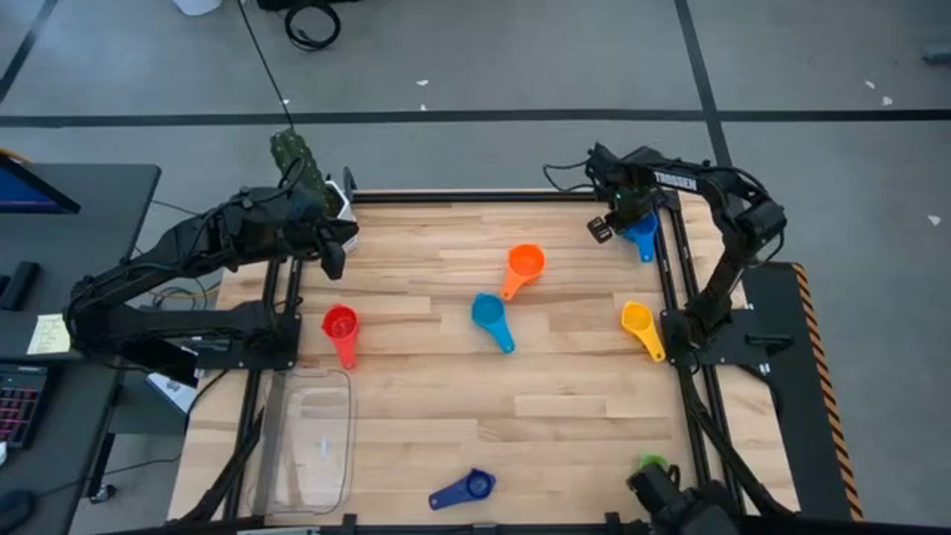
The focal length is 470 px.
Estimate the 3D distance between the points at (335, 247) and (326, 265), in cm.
3.3
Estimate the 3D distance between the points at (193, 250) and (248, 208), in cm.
9.6
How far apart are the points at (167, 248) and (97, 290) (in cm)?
12.1
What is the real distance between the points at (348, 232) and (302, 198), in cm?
11.2
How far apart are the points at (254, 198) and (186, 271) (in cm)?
14.7
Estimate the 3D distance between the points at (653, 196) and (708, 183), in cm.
30.0
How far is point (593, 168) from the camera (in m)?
0.985
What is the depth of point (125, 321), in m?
0.755
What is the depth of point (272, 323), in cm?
93.0
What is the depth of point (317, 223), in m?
0.791
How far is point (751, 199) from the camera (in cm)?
75.6
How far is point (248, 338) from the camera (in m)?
0.899
